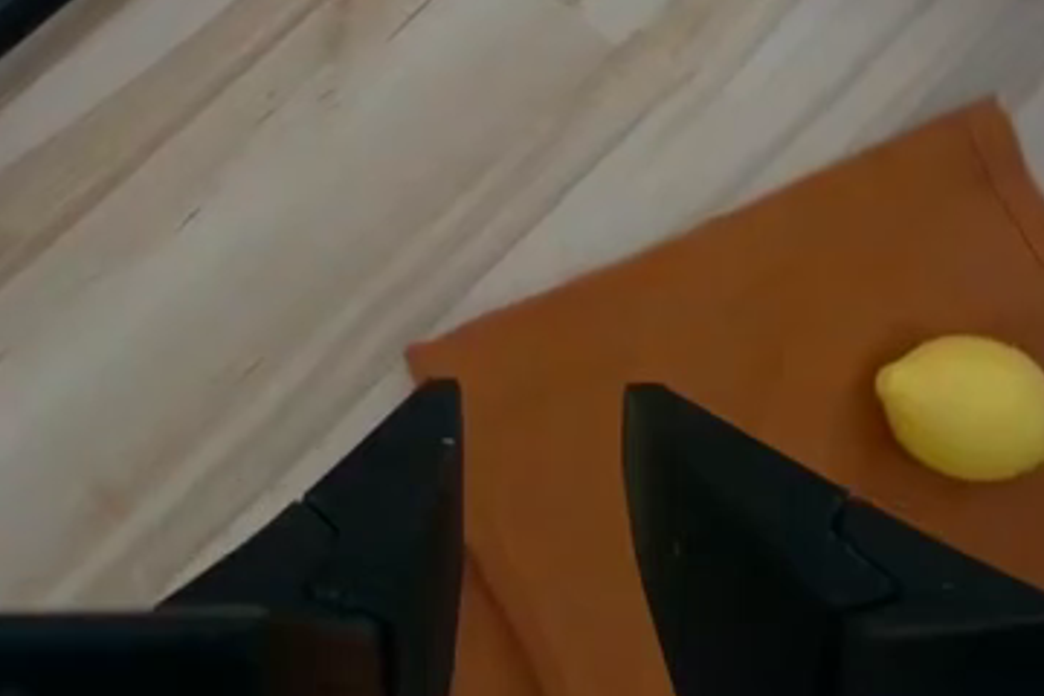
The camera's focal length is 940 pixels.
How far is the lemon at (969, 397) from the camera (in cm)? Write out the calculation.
Physical size ≈ 4.4 cm
Endpoints: (940, 338), (1008, 476)
Size in the image = √((1008 - 940)² + (476 - 338)²) = 154 px
Depth = focal length × physical size / size in the image = 940 × 4.4 / 154 = 26.9 cm
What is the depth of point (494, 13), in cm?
34.5
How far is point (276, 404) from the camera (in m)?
0.31
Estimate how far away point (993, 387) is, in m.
0.28
